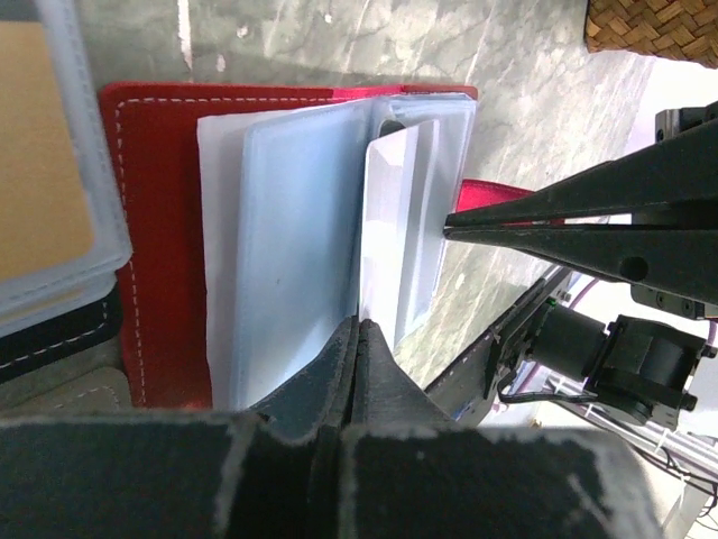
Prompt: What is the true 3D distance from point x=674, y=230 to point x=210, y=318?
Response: 5.0 in.

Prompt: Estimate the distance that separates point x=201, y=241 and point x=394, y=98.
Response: 2.9 in.

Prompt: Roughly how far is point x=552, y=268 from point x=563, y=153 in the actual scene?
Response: 6.1 in.

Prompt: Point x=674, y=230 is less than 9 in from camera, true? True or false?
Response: True.

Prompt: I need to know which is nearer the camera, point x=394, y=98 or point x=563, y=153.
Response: Point x=394, y=98.

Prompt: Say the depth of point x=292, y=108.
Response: 5.0 in.

